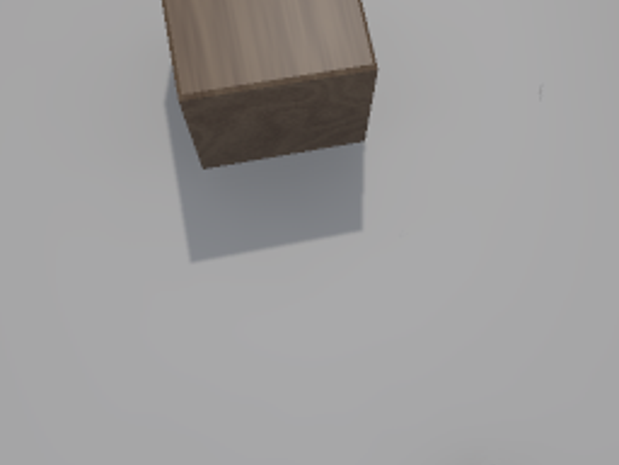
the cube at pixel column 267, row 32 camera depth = 6.1 inches
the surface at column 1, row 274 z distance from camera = 7.1 inches
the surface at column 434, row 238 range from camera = 7.2 inches
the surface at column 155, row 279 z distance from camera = 7.1 inches
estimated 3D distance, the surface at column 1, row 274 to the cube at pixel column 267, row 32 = 3.1 inches
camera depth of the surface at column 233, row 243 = 7.2 inches
